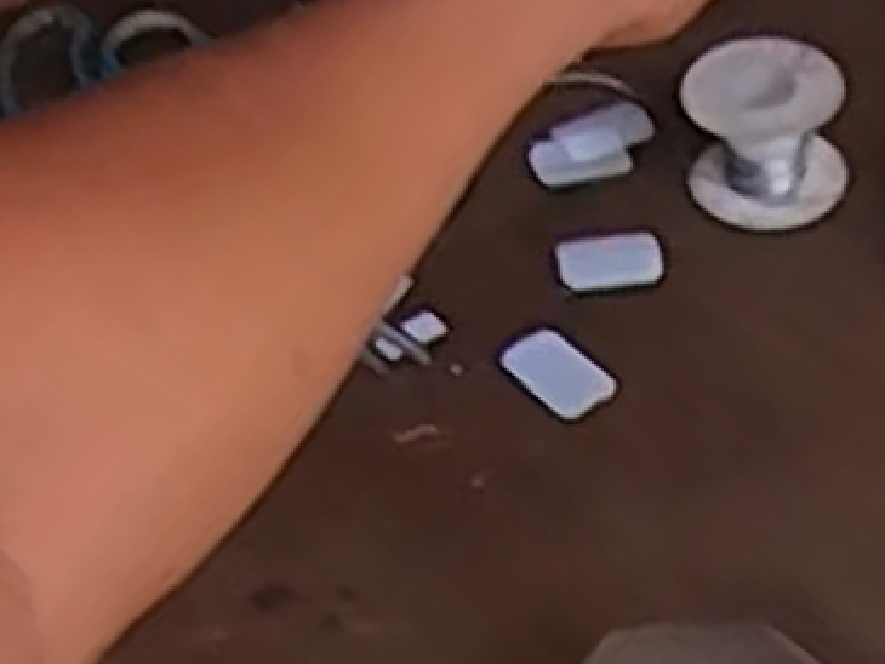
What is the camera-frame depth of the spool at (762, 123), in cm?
63.1
